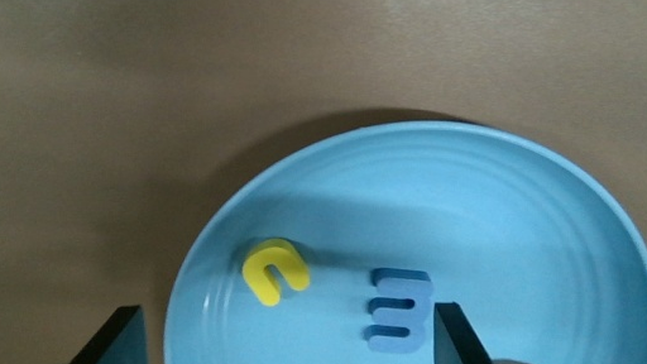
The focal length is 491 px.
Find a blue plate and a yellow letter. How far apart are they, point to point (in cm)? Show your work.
Blue plate: pixel (572, 206), depth: about 19.0 cm
Yellow letter: pixel (274, 270), depth: about 20.4 cm
Gap across the image: about 12.1 cm
Depth gap = 20.4 - 19.0 = 1.4 cm
Straight-line distance = sqrt(gap across the image^2 + depth gap^2) = sqrt(12.1^2 + 1.4^2) = 12.2 cm
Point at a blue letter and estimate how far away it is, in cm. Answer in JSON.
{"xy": [400, 309], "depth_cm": 20.5}
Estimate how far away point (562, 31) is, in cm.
18.5
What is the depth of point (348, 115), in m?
0.192
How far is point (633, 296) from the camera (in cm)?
19.1
